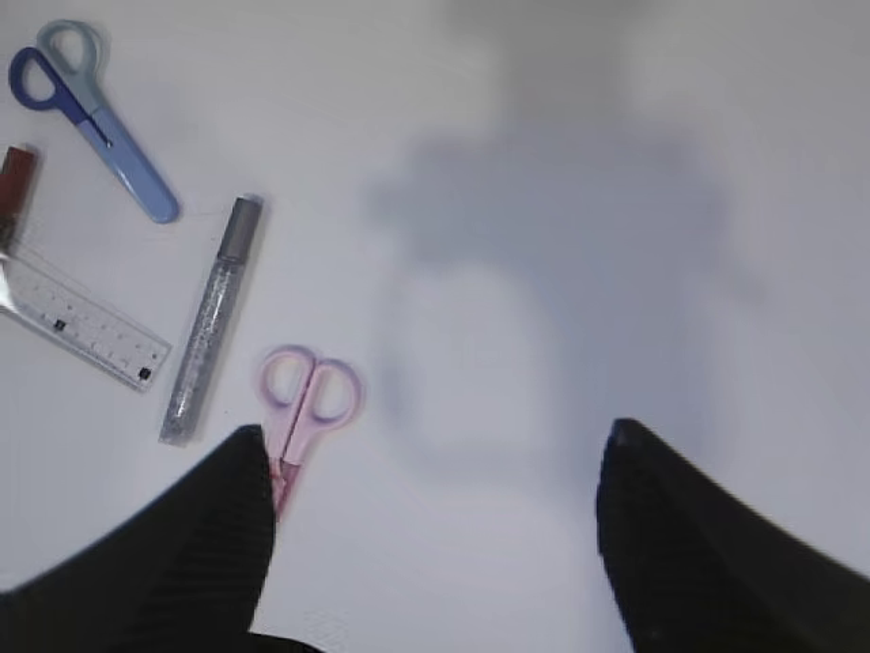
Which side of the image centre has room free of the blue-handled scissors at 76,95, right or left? Right
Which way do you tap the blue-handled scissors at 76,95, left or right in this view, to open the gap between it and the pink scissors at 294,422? Left
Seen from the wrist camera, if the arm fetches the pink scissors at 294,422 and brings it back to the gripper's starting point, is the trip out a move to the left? Yes
